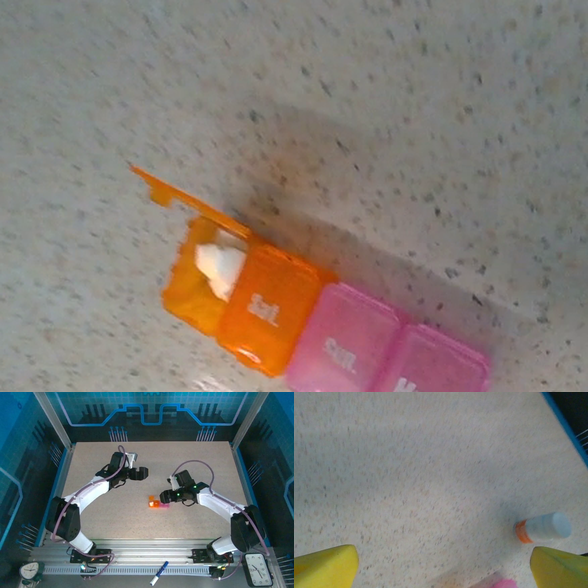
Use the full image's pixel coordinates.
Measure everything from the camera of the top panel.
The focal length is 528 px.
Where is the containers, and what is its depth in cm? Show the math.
Pixel: (325, 334)
Edges: (260, 369), (317, 266)
Size in the image = √((317 − 260)² + (369 − 266)²) = 118 px
True size ≈ 4.0 cm
Distance = focal length × true size ÷ size in the image = 528 × 4.0 ÷ 118 = 17.9 cm
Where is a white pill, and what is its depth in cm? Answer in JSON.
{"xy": [216, 266], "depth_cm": 19.0}
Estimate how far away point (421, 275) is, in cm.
18.0
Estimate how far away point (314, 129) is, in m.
0.197
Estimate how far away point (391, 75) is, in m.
0.186
